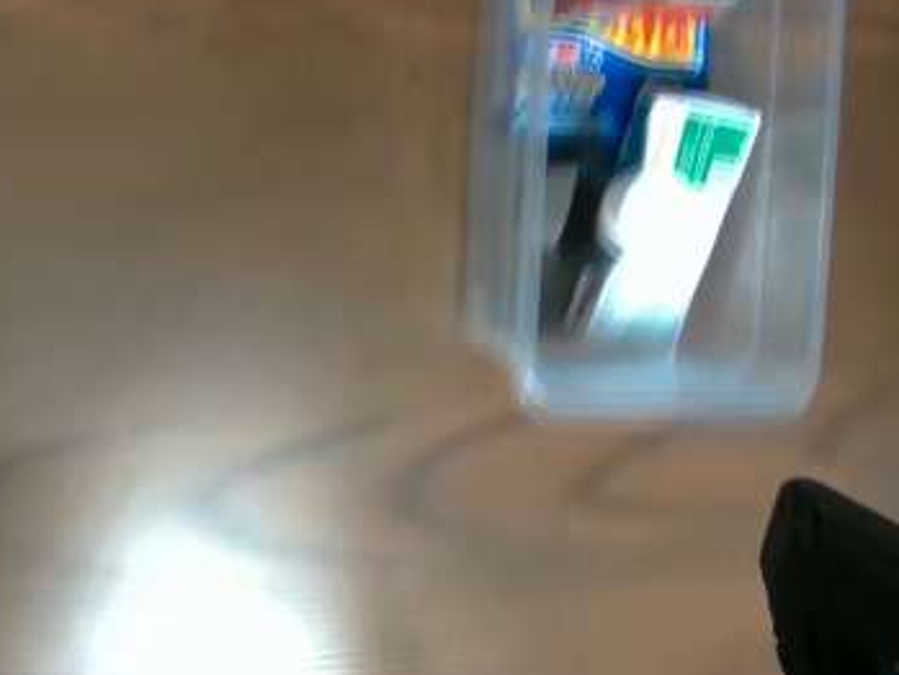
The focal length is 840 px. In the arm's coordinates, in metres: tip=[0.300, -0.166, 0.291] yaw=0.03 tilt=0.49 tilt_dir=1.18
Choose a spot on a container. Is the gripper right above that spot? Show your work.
Container: at (763, 346)
Going straight down, the gripper lands at: (210, 295)
Gap right in the picture ≈ 0.235 m
Gap up in the picture ≈ -0.018 m
Picture right, in the arm's axes = (cos(yaw), sin(yaw)) = (cos(0.03), sin(0.03)) = (1.000, 0.030)
Picture up, in the arm's axes = (-sin(yaw), cos(yaw)) = (-0.030, 1.000)
Move = gap right · picture right + gap up · picture up = 0.235 · (1.000, 0.030) + (-0.018) · (-0.030, 1.000) = (0.236, -0.011) m
Target = tip + move = (0.300, -0.166) + (0.236, -0.011) = (0.536, -0.177) m
Distance to move = √(0.236² + (-0.011)²) = 0.236 m
Lined up (within 0.02 m)? 0.236 ≥ 0.02, so no
